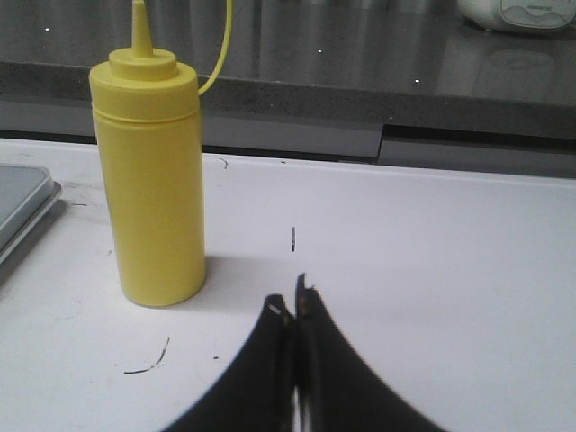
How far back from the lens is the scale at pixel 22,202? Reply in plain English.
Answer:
It's 35.9 cm away.
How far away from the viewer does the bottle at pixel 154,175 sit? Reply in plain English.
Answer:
The depth is 26.5 cm.
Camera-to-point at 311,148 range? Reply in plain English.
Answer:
Close to 54.7 cm.
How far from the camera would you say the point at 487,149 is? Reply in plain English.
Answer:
54.3 cm.
